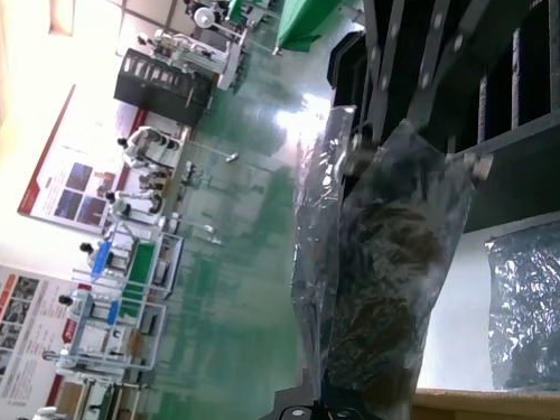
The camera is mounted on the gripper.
What is the distance between the camera and the point at x=45, y=70?
A. 24 feet
B. 12 feet
C. 50 feet
D. 6 feet
A
Guess how far the point at x=203, y=381 is from the lens.
A. 24 feet
B. 13 feet
B
Depth reading at the point at x=55, y=357?
A. 41 feet
B. 21 feet
B
The point at x=11, y=285: less than 10 feet from camera?
A. No
B. Yes
A
